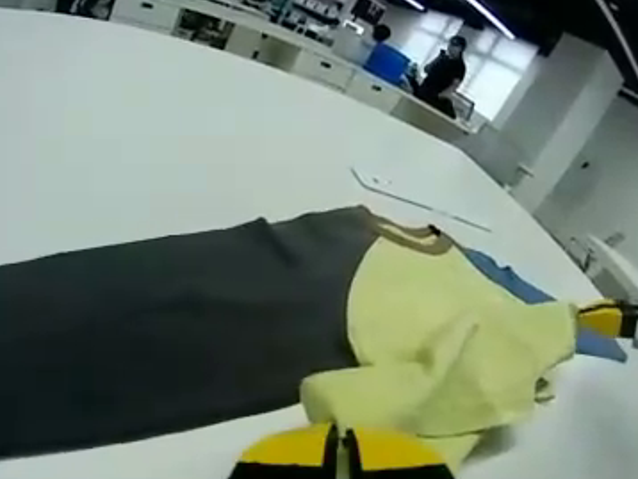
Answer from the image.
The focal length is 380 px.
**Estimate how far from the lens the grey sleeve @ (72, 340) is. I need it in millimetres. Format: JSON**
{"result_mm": 151}

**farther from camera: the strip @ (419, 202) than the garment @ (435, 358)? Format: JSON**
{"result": true}

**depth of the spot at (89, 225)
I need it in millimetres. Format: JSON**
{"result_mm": 221}

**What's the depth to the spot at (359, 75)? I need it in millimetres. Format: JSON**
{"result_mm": 2311}

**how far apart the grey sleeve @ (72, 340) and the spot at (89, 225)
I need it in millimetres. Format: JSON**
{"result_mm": 98}

